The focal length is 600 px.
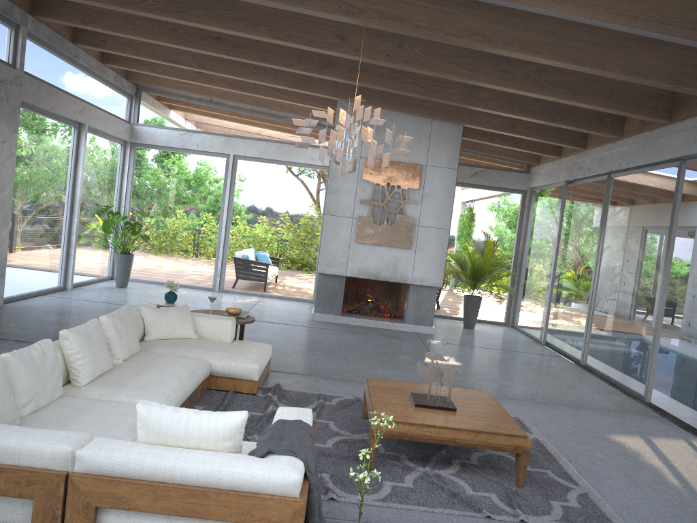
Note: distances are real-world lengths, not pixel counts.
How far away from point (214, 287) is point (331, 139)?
821 cm

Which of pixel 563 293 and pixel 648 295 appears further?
pixel 563 293

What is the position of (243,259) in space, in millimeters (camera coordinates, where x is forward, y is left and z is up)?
(11845, 2064, 33)

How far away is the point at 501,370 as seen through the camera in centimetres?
758

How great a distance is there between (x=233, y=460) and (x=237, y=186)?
9.64m

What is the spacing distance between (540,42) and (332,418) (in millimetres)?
3787

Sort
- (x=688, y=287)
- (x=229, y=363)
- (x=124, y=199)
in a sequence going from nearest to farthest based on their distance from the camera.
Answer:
(x=229, y=363)
(x=124, y=199)
(x=688, y=287)

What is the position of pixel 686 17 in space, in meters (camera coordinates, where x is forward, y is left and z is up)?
(4.30, -2.41, 1.74)

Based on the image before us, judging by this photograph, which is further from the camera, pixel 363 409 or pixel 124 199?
pixel 124 199

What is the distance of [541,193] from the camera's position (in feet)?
36.5

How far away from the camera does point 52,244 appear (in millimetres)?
9272

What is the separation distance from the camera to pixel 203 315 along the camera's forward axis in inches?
236

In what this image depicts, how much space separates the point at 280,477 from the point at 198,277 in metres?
9.74

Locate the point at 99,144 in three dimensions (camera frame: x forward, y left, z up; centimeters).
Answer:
(1051, 434, 204)

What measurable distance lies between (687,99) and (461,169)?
5.49m

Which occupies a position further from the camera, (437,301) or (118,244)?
(437,301)

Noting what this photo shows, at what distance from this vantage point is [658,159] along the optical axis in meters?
6.90

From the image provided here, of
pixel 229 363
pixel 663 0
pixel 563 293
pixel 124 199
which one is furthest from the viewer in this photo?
pixel 124 199

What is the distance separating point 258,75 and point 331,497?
6930mm

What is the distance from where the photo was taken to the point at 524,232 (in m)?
11.8

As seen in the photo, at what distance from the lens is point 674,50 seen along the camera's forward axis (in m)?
5.47

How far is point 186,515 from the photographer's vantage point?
2.47 metres

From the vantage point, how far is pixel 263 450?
267 cm
